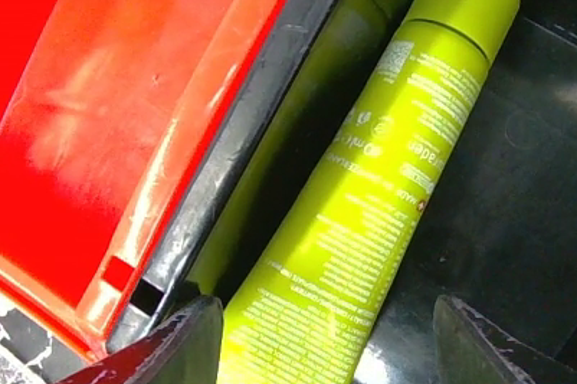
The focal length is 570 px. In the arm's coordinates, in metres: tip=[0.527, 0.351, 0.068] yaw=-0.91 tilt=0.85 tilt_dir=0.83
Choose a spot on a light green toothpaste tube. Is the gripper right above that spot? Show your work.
Light green toothpaste tube: pixel (359, 219)
Where the gripper would land: (335, 308)
Error right in the image ≈ 0.007 m
Error up in the image ≈ 0.025 m
Image right, in the arm's axes = (cos(yaw), sin(yaw)) = (cos(-0.91), sin(-0.91)) = (0.614, -0.790)
Image up, in the arm's axes = (-sin(yaw), cos(yaw)) = (0.790, 0.614)
Move = error right × image right + error up × image up = 0.007 × (0.614, -0.790) + 0.025 × (0.790, 0.614) = (0.024, 0.010) m
New position = tip + move = (0.527, 0.351) + (0.024, 0.010) = (0.551, 0.361) m
Distance to move = √(0.024² + 0.010²) = 0.026 m
Lined up (within 0.02 m)? 0.026 ≥ 0.02, so no
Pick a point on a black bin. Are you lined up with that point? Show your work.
Black bin: pixel (561, 204)
Where the gripper would land: (335, 308)
Error right in the image ≈ 0.066 m
Error up in the image ≈ 0.028 m
Image right, in the arm's axes = (cos(yaw), sin(yaw)) = (cos(-0.91), sin(-0.91)) = (0.614, -0.790)
Image up, in the arm's axes = (-sin(yaw), cos(yaw)) = (0.790, 0.614)
Move = error right × image right + error up × image up = 0.066 × (0.614, -0.790) + 0.028 × (0.790, 0.614) = (0.063, -0.035) m
New position = tip + move = (0.527, 0.351) + (0.063, -0.035) = (0.590, 0.316) m
Distance to move = √(0.063² + (-0.035)²) = 0.072 m
Lined up (within 0.02 m)? 0.072 ≥ 0.02, so no
